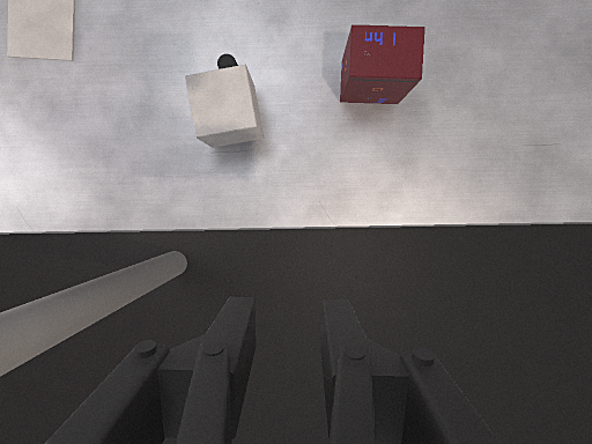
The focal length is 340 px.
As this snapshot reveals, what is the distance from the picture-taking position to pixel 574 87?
0.36 meters

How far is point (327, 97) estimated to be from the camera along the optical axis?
36.2 cm

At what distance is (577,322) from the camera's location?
4.046 ft

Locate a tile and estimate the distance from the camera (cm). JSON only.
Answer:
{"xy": [41, 29], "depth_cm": 36.1}

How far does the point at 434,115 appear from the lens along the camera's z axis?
36.0 cm

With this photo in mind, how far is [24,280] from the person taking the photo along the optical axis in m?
1.27

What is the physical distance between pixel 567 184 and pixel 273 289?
1.00 metres

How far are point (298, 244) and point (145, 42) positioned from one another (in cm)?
93.5

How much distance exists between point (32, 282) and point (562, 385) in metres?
1.99

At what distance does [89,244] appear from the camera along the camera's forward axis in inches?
49.43

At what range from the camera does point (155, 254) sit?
1.25 meters

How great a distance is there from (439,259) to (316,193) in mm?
1012

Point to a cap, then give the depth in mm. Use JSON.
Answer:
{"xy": [226, 61], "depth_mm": 344}

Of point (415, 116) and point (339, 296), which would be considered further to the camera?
point (339, 296)

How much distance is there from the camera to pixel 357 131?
14.28 inches

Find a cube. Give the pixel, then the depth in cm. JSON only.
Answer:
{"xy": [224, 106], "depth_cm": 30.8}

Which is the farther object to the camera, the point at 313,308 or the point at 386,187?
the point at 313,308

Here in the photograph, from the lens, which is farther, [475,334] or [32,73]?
[475,334]

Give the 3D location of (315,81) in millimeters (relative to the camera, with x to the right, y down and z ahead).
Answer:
(20, -149, 361)

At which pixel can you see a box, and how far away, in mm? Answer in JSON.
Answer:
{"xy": [382, 64], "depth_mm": 286}

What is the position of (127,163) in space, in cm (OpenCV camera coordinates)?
(-18.3, -6.3, 37.0)
